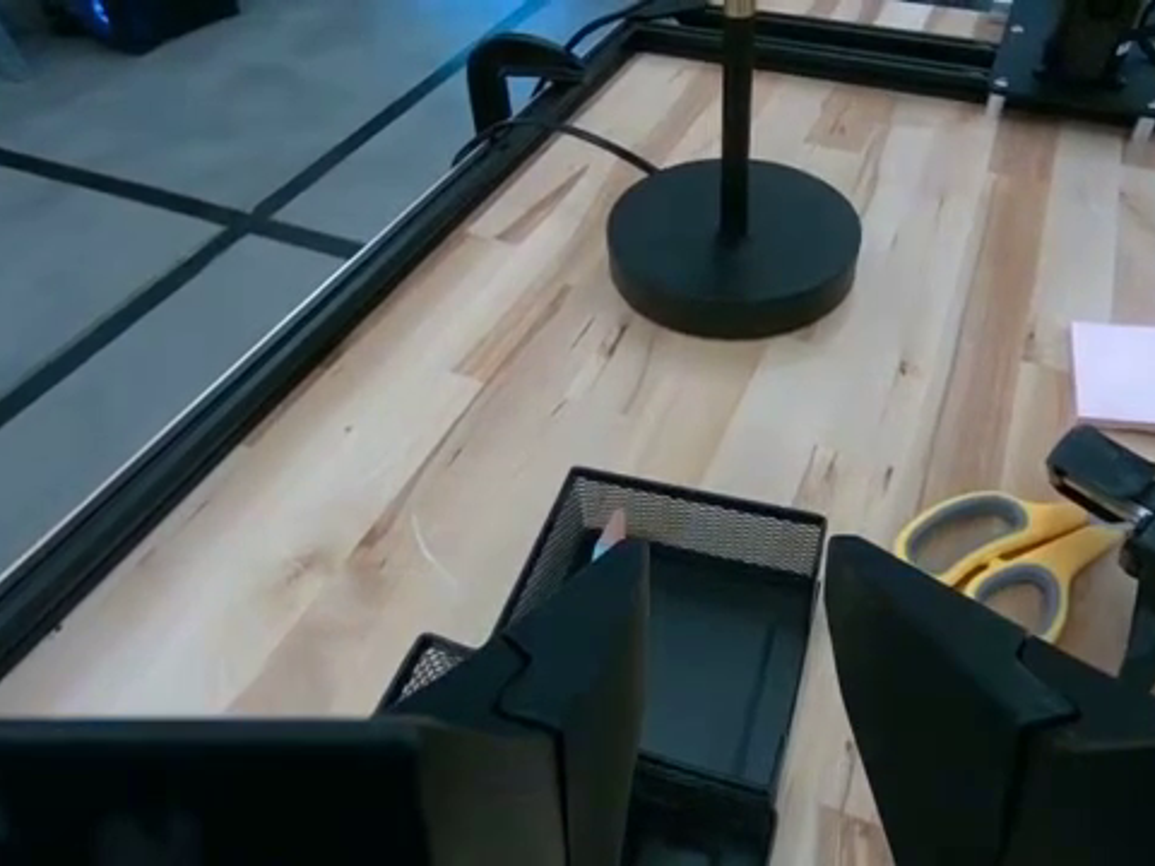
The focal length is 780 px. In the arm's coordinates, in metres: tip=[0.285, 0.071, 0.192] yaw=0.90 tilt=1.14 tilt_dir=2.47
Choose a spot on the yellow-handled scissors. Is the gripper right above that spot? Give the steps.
Yellow-handled scissors: at (994, 542)
Spot straight below the gripper: below the picture
Error right in the picture ~ 0.130 m
Error up in the picture ~ 0.144 m
Picture right, in the arm's axes = (cos(yaw), sin(yaw)) = (cos(0.90), sin(0.90)) = (0.622, 0.783)
Picture up, in the arm's axes = (-sin(yaw), cos(yaw)) = (-0.783, 0.622)
Move = error right * picture right + error up * picture up = 0.130 * (0.622, 0.783) + 0.144 * (-0.783, 0.622) = (-0.032, 0.191) m
New position = tip + move = (0.285, 0.071) + (-0.032, 0.191) = (0.253, 0.262) m
Distance to move = sqrt((-0.032)**2 + 0.191**2) = 0.194 m
Lined up (within 0.02 m)? 0.194 >= 0.02, so no
